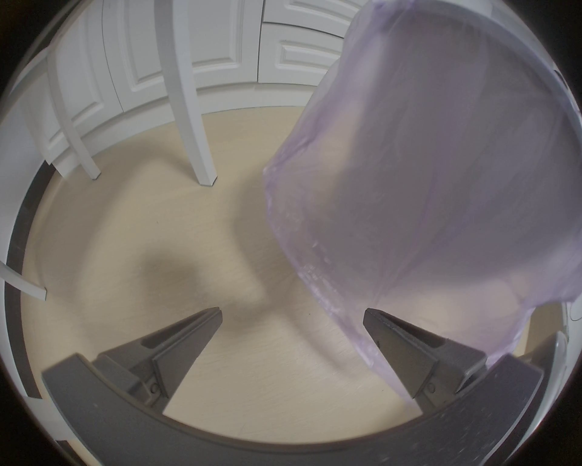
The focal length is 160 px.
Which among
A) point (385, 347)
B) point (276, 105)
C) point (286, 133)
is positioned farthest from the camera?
point (276, 105)

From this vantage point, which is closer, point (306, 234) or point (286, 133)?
point (306, 234)

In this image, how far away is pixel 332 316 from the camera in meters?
0.179

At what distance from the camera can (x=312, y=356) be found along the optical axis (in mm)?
153

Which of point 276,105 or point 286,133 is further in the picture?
point 276,105

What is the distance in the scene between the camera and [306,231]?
23.0 cm

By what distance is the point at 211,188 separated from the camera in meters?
0.242

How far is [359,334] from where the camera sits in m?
0.171

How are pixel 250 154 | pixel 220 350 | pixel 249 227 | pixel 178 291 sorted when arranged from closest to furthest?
1. pixel 220 350
2. pixel 178 291
3. pixel 249 227
4. pixel 250 154

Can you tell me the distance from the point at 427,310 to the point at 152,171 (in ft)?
1.845

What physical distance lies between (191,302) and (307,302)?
14.3 cm

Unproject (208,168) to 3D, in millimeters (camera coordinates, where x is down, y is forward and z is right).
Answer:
(-102, 219, -130)

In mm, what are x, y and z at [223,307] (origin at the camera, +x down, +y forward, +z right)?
(87, 166, -79)

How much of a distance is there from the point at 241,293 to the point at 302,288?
0.245 feet

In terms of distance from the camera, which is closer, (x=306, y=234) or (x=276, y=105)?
(x=306, y=234)

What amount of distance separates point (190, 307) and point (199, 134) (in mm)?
221

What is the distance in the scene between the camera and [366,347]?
0.535ft

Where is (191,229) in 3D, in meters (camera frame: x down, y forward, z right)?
(-0.006, 0.204, -0.144)

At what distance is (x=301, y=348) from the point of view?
0.157 metres

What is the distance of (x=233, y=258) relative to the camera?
0.195 meters

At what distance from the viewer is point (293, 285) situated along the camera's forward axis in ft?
0.626

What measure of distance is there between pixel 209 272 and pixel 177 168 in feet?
0.755

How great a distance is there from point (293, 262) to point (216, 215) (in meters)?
0.132
